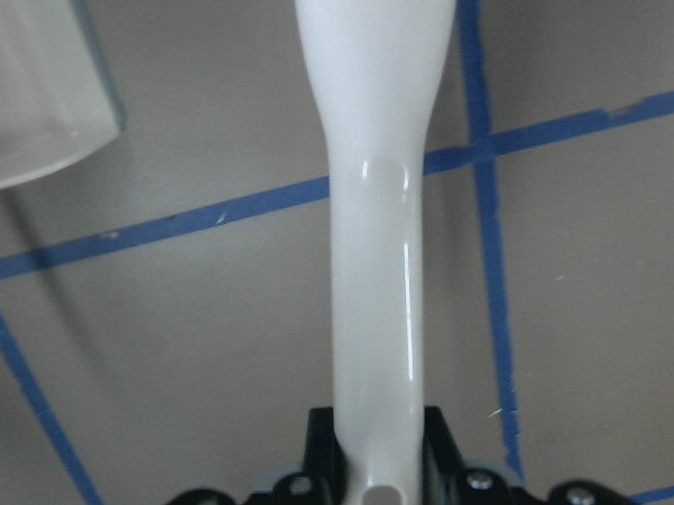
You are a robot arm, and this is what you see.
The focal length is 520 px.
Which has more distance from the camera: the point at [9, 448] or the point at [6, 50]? the point at [9, 448]
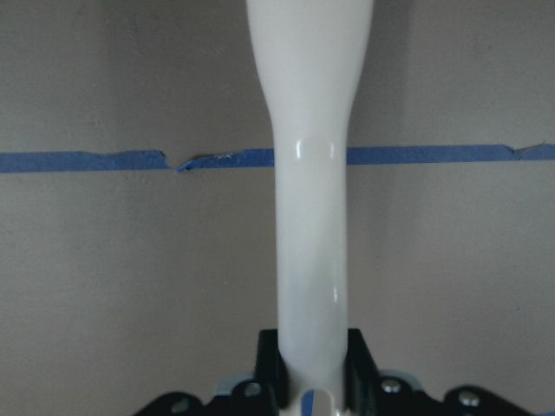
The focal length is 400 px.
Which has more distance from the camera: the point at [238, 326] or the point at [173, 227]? the point at [238, 326]
